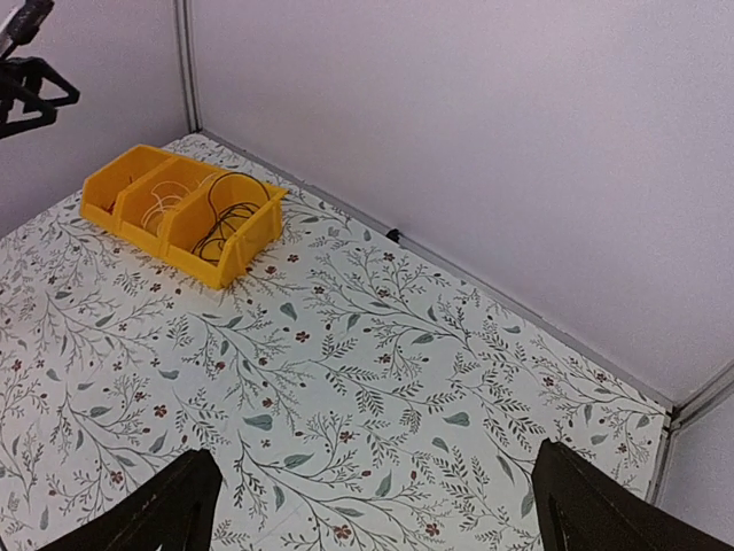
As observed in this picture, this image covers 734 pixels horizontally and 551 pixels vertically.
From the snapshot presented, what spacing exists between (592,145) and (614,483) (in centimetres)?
42.6

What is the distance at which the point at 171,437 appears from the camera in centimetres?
37.1

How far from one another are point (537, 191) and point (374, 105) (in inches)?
10.56

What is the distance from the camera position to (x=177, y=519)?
74 millimetres

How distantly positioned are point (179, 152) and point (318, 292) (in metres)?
0.52

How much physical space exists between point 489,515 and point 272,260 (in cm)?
44.8

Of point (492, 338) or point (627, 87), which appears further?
point (492, 338)

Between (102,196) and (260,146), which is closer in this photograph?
(102,196)

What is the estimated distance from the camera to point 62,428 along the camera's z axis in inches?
13.61

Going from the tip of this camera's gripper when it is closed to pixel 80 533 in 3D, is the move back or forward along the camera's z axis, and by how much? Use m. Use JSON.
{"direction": "back", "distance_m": 0.044}

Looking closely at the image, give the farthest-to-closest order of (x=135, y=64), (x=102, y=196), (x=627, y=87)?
(x=135, y=64) → (x=102, y=196) → (x=627, y=87)

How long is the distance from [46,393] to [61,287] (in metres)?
0.19

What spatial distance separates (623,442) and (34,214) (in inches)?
45.48

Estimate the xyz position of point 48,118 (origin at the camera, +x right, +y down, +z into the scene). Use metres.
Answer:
(-0.309, -0.149, 0.270)

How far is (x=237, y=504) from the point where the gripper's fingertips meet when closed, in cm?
32.9

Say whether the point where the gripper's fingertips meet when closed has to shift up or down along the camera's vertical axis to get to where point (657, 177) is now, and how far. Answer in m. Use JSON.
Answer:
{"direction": "up", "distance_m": 0.160}

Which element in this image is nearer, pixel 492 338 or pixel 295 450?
pixel 295 450

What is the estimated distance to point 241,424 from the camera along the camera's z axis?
0.40 m

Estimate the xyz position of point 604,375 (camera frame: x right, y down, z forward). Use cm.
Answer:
(33.8, 14.7, 47.7)

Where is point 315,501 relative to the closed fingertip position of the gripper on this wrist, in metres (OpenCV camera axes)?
(-0.054, 0.177, 0.253)

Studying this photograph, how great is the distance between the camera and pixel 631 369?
48.8 cm

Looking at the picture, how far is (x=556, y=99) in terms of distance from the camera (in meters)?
0.38

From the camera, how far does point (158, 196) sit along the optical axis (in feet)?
1.95

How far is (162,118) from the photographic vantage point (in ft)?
2.66

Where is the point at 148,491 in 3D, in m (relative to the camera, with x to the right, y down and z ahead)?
(-0.049, 0.049, 0.068)

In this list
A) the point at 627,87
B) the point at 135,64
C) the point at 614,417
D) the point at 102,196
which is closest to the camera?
the point at 627,87

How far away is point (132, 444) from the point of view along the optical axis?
0.35 metres
